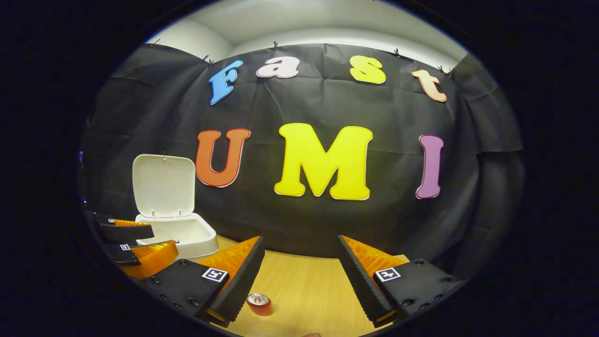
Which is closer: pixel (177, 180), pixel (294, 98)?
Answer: pixel (177, 180)
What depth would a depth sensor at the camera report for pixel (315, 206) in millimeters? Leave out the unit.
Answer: 527
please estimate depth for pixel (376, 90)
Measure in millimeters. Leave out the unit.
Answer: 530
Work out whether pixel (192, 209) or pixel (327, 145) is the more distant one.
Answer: pixel (327, 145)
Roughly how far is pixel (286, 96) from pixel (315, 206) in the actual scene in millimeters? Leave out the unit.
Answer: 546
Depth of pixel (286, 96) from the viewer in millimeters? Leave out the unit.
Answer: 592
